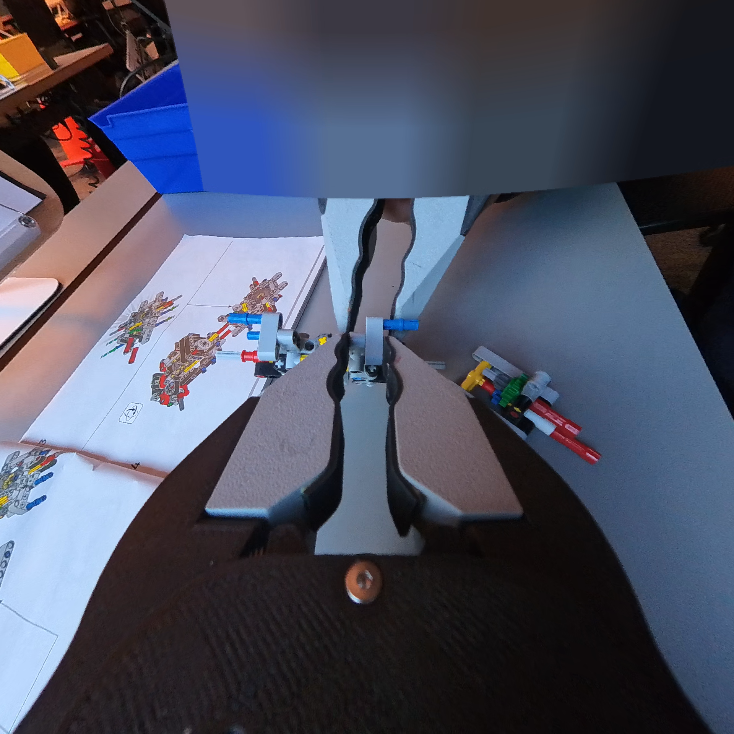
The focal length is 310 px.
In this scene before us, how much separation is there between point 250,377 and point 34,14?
16.046ft

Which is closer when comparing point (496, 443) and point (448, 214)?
point (496, 443)

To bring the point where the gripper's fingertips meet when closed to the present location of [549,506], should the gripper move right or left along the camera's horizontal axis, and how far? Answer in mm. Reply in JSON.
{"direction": "right", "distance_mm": 39}

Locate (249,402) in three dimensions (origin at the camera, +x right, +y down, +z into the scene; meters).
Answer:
(-0.036, 0.011, 0.094)

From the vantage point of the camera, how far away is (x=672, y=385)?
0.182 meters

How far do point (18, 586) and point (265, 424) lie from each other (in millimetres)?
225

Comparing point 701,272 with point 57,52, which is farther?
point 57,52

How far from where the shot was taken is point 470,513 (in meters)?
0.064

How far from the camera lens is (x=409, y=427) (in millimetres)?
84

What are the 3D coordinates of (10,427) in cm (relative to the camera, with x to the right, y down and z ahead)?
(-30.0, 5.1, 25.9)

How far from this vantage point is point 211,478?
0.071 metres

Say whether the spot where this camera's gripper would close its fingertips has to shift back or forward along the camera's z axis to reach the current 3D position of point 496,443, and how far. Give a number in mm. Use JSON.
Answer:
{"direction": "back", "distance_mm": 73}

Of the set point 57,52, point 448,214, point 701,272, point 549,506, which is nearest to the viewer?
point 549,506

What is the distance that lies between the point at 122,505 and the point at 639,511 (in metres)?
0.284

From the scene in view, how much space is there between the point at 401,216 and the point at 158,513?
200 millimetres

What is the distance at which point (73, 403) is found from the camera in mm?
258

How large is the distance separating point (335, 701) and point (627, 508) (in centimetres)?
17.8

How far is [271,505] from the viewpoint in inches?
2.55

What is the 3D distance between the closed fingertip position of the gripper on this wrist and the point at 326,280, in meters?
0.160

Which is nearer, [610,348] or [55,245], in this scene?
[610,348]

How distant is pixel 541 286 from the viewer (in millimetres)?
240

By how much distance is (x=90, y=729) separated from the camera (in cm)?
3.7

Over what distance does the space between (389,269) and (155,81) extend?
1.645ft

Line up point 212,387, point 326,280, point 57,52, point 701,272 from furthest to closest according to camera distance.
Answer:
point 57,52 → point 701,272 → point 326,280 → point 212,387

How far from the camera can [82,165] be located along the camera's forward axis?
2270mm

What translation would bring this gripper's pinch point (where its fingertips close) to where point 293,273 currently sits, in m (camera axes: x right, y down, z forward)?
(-0.072, -0.077, 0.148)

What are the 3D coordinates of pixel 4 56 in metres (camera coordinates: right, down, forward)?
(-1.667, -1.428, 1.414)
